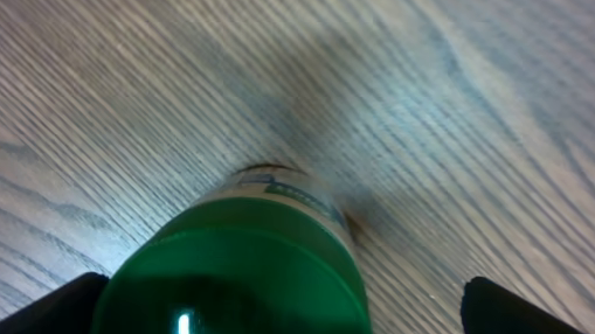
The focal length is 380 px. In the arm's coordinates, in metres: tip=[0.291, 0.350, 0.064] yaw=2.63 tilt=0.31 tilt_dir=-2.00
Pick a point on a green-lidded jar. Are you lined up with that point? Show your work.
Green-lidded jar: at (236, 293)
Where the gripper would land: (294, 295)
Error right in the image: about -0.011 m
Error up in the image: about 0.010 m
Image right, in the arm's axes = (cos(yaw), sin(yaw)) = (cos(2.63), sin(2.63)) = (-0.872, 0.490)
Image up, in the arm's axes = (-sin(yaw), cos(yaw)) = (-0.490, -0.872)
Move = error right * image right + error up * image up = -0.011 * (-0.872, 0.490) + 0.010 * (-0.490, -0.872) = (0.005, -0.014) m
Goal = tip + move = (0.291, 0.350) + (0.005, -0.014) = (0.296, 0.336) m
Length of the move = sqrt(0.005^2 + (-0.014)^2) = 0.015 m
Lined up (within 0.02 m)? 0.015 < 0.02, so yes
